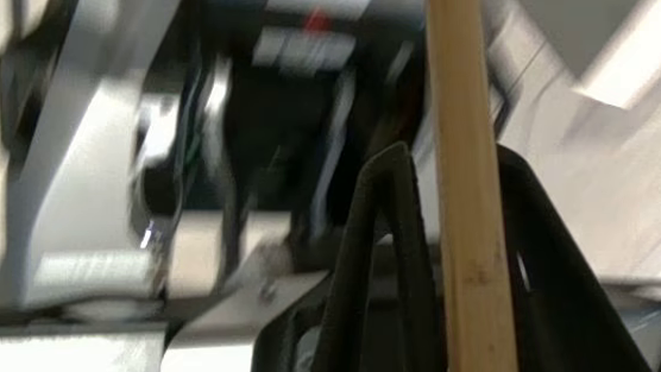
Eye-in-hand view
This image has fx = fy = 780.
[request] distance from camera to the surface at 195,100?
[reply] Roughly 87.1 cm
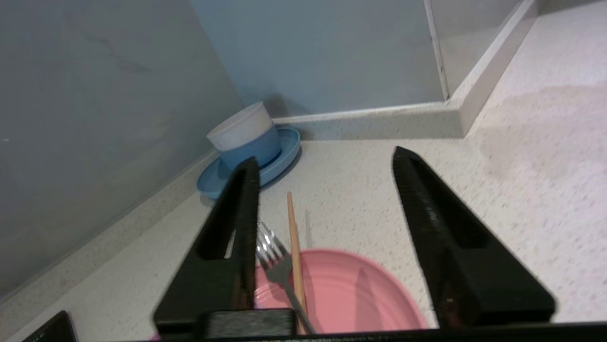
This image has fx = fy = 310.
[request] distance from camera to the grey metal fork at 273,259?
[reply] Roughly 28.9 cm
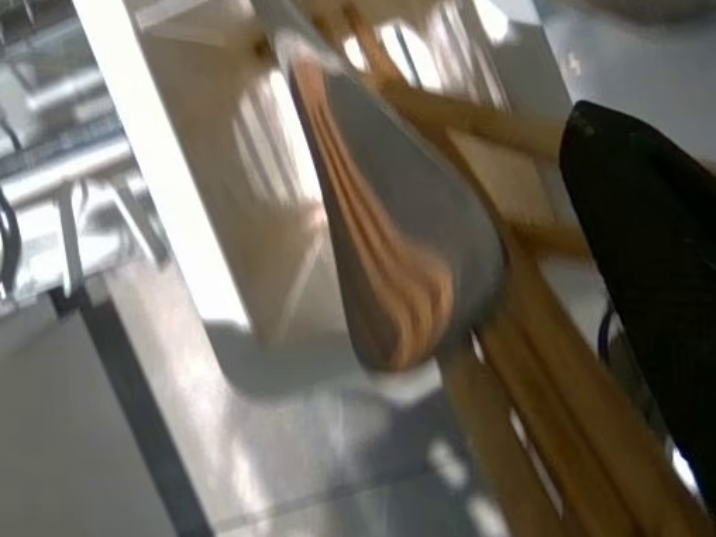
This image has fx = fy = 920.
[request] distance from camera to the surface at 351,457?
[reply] Roughly 77.9 cm
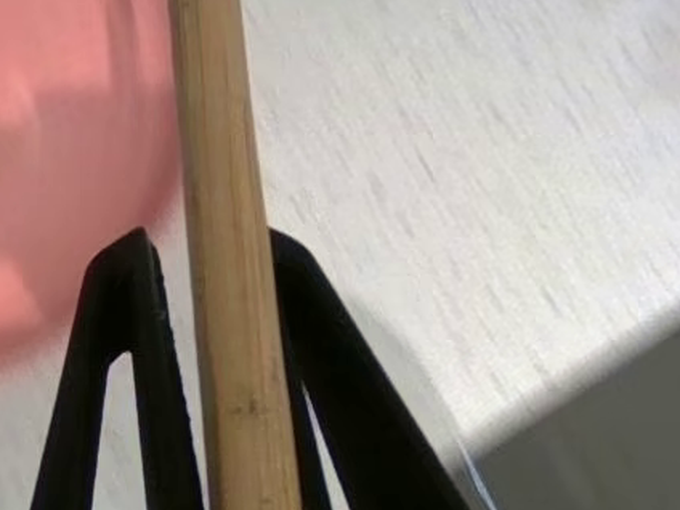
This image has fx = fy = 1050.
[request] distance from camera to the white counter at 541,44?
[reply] Roughly 39.1 cm
